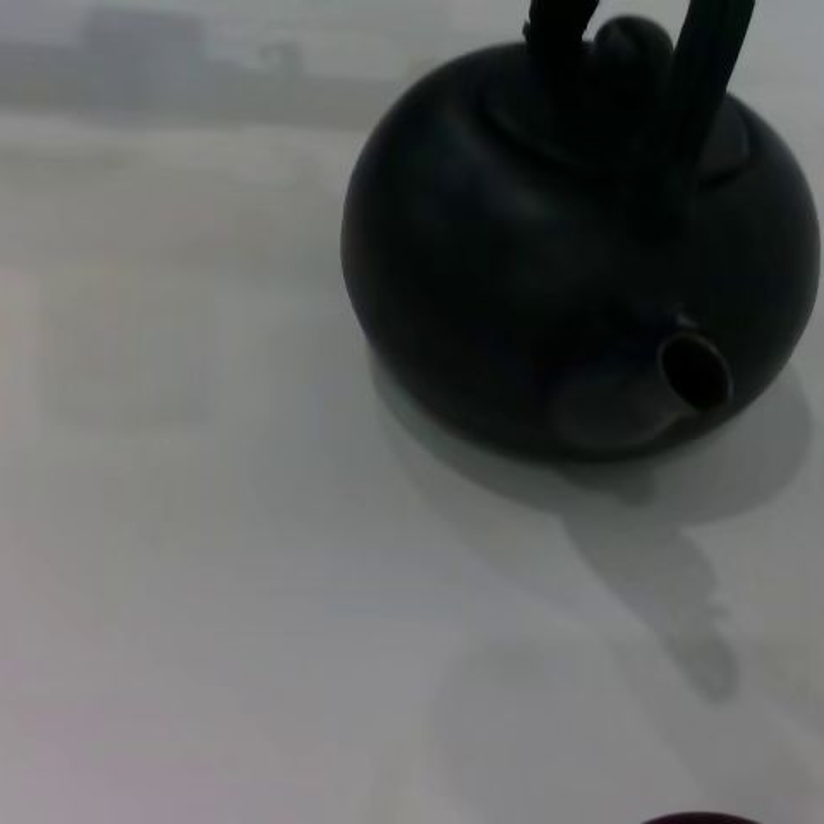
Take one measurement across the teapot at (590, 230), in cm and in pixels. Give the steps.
Actual size: about 12.4 cm
Edges: (342, 230), (817, 230)
Apparent size = 817 - 342 = 475 px
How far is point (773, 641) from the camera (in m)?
0.261
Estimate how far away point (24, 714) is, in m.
0.217
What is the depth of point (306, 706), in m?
0.228
